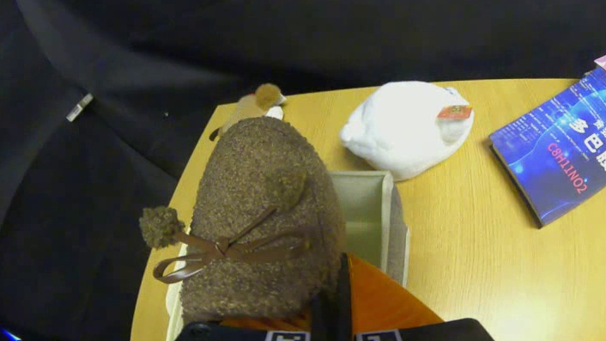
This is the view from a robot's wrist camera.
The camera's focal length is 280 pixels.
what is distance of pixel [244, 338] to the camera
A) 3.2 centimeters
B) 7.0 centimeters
B
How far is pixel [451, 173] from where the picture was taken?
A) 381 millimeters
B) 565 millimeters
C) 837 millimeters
A
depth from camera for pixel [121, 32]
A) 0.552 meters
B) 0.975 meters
A
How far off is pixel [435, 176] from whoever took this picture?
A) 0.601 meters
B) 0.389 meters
B
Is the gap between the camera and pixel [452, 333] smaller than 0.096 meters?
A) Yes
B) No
A
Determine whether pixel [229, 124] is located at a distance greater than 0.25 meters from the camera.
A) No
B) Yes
B
